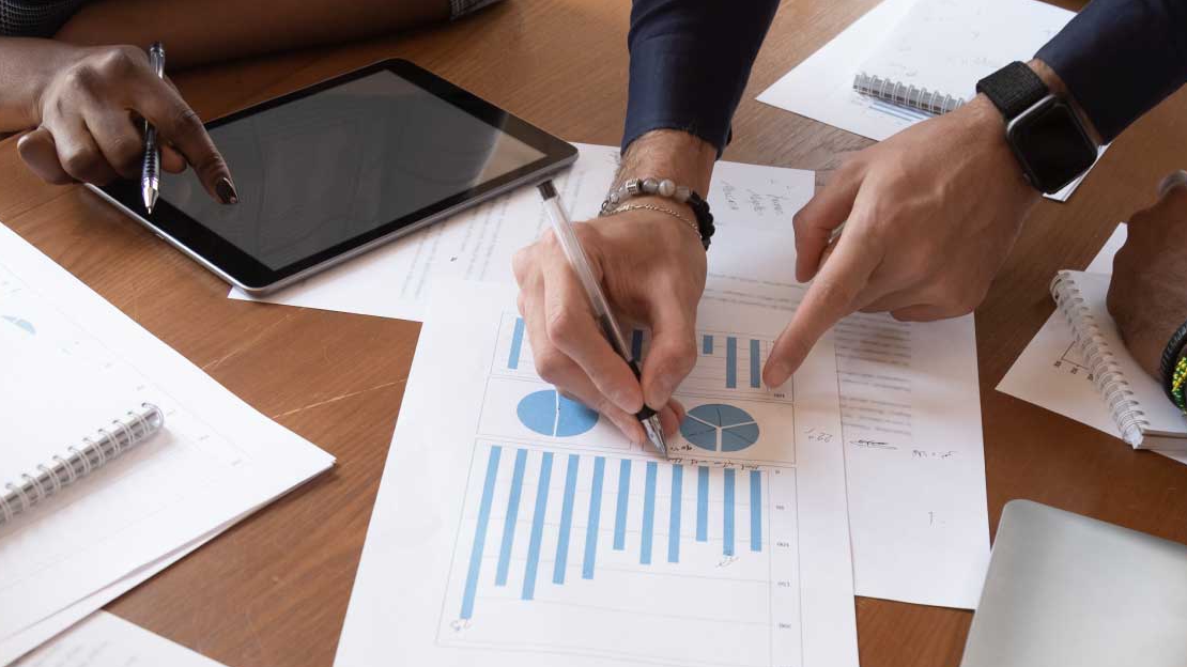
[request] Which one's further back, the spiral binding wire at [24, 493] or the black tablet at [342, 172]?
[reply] The black tablet.
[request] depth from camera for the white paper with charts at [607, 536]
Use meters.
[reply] I'd estimate 0.694 meters.
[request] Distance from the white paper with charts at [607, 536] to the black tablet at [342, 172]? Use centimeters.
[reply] It comes to 31.4 centimeters.
